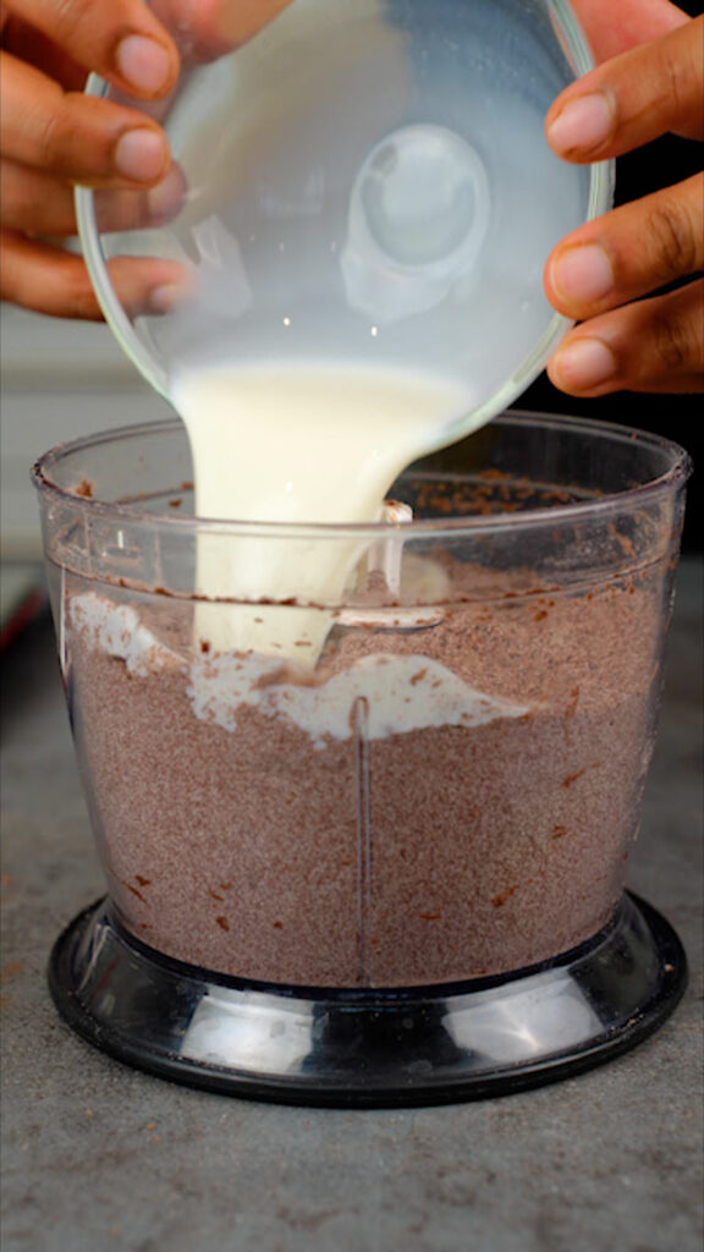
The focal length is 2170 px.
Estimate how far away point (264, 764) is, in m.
0.410
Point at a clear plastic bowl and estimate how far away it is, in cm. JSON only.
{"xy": [390, 710], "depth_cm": 40.5}
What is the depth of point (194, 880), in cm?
42.5
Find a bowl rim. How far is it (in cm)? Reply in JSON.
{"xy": [383, 530], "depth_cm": 39.3}
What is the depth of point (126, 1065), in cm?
42.9
